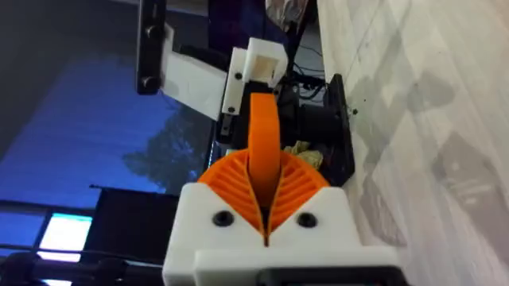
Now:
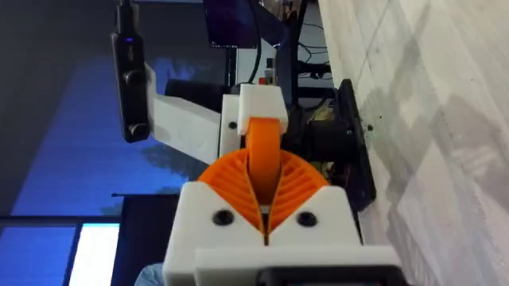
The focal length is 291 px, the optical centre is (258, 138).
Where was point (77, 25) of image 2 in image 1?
[78, 16]
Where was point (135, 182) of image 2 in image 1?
[114, 177]
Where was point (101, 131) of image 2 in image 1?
[87, 122]
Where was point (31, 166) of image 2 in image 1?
[8, 149]
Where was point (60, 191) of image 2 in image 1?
[35, 178]
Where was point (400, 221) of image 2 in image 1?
[373, 186]
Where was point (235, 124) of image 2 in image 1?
[240, 75]
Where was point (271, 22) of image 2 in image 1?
[275, 29]
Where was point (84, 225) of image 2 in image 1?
[54, 215]
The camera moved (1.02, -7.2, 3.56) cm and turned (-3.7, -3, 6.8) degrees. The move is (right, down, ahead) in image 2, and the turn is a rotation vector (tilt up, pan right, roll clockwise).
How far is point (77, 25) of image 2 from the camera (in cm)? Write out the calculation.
Same point in image 1: (78, 16)
Lens distortion: small
Without the rotation = (78, 16) rotated by (3.7, 3, -6.8) degrees = (80, 19)
Parallax in y = 19 - 25 = -6 px, too small to triangulate
Depth by eye ~ 302.7 cm
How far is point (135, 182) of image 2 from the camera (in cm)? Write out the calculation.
Same point in image 1: (114, 177)
Lens distortion: small
Without the rotation = (114, 177) rotated by (3.7, 3, -6.8) degrees = (138, 173)
Parallax in y = 173 - 182 = -9 px, too small to triangulate
Depth by eye ~ 241.7 cm
